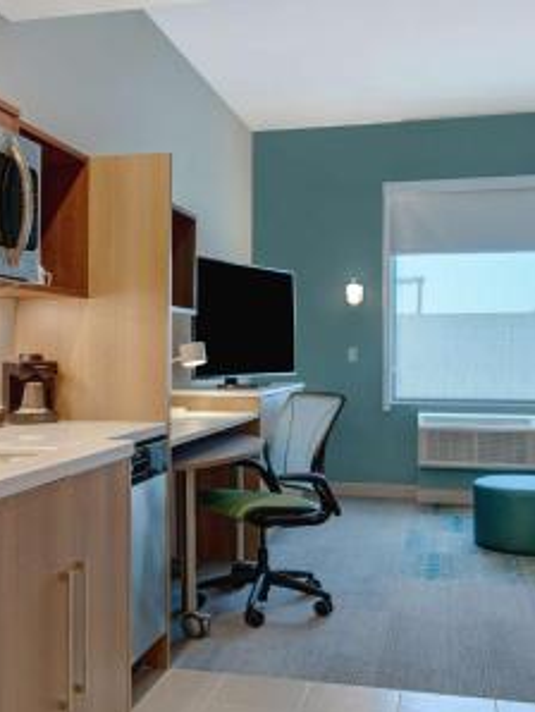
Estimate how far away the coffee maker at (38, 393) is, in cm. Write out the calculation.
Opposite edges: (30, 354), (30, 423)
Real span ≈ 24.3 cm
Apparent span = 423 - 354 = 69 px
Focal length ≈ 840 px
Depth = focal length × real span / apparent span = 840 × 24.3 / 69 = 295.8 cm
